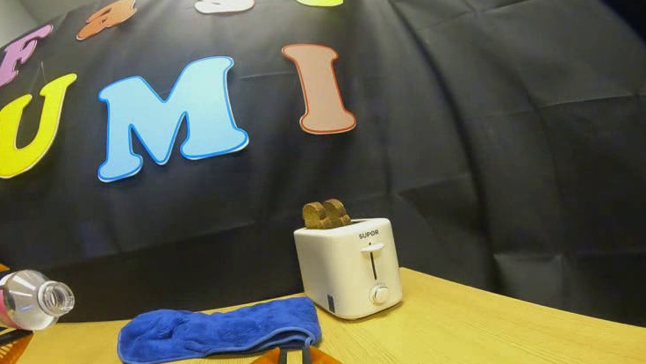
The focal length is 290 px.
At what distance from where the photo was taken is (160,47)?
24.99 inches

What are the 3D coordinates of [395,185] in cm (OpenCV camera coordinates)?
(19.7, 0.8, 74.4)

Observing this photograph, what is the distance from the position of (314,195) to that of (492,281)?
496mm

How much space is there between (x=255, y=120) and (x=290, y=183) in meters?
0.19

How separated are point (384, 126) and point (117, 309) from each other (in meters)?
0.90

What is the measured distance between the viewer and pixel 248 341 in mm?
312

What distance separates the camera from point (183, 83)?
621mm

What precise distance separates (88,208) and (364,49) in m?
0.95

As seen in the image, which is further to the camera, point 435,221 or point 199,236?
point 435,221

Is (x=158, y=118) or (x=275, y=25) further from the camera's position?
(x=275, y=25)

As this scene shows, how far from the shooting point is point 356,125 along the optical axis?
75.6 cm

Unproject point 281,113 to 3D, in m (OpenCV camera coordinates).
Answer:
(-0.100, -0.197, 0.683)

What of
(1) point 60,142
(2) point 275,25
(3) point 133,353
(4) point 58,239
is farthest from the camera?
(2) point 275,25

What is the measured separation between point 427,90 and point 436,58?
0.12 meters

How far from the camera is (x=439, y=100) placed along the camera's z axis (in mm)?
691

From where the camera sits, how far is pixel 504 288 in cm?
49.9

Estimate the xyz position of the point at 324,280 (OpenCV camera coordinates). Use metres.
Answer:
(0.004, 0.179, 0.428)

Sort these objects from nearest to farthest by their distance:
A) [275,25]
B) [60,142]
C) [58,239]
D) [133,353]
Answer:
[133,353] → [58,239] → [60,142] → [275,25]

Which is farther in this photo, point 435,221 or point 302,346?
point 435,221

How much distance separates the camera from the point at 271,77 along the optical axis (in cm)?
70.3

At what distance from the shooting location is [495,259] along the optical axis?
1.777ft

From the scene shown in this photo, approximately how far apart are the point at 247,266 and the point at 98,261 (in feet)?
1.20

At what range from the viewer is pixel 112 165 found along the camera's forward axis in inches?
20.39
